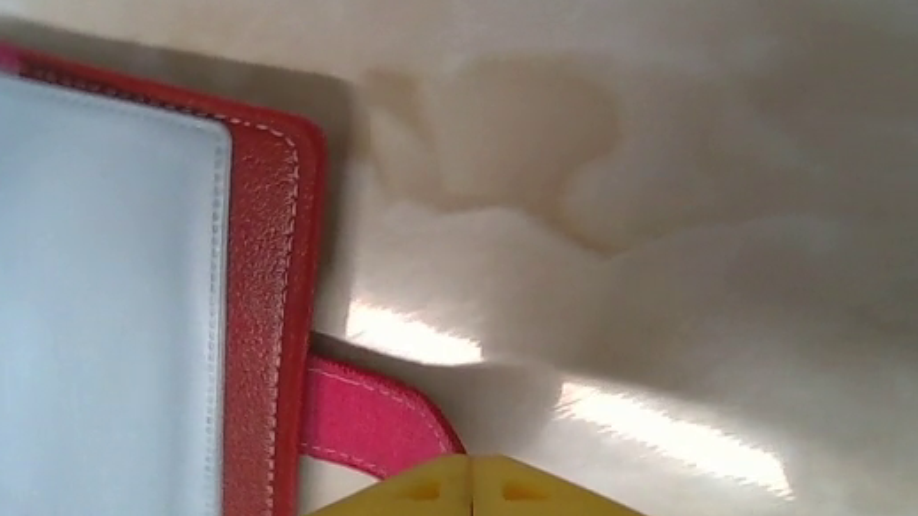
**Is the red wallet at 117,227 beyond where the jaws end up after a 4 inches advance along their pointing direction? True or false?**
false

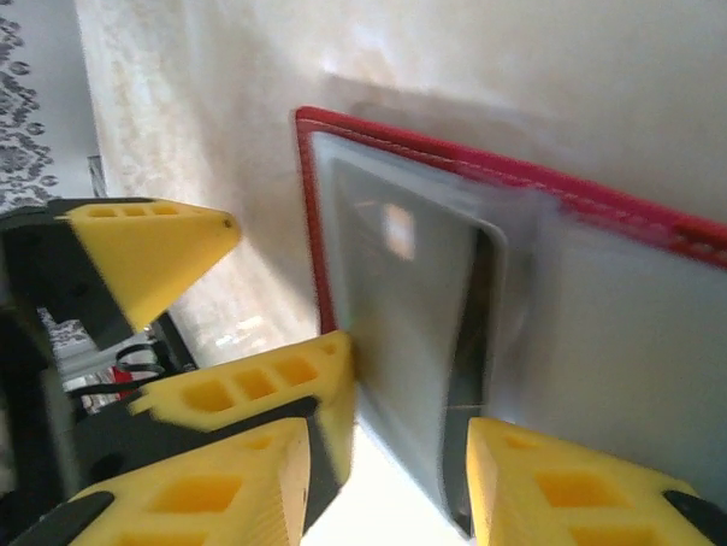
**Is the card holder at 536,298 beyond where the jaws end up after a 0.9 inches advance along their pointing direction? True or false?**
false

